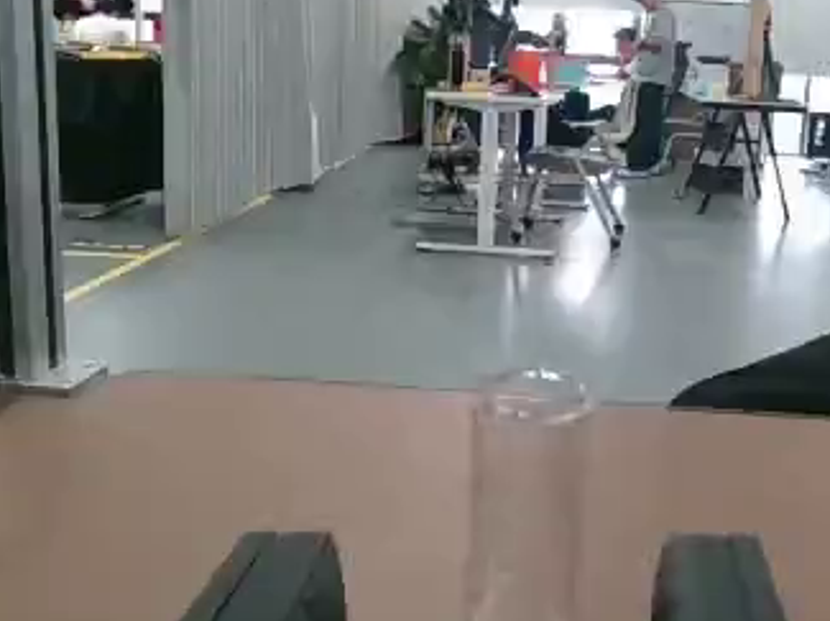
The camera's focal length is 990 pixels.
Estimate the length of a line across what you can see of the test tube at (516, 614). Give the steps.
True size ≈ 1.7 cm
Edge pixels: (469, 612), (576, 617)
Size in pixels = √((576 − 469)² + (617 − 612)²) = 107 px
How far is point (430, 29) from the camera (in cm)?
763.7
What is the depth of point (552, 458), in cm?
14.3
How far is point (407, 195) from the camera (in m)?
6.285
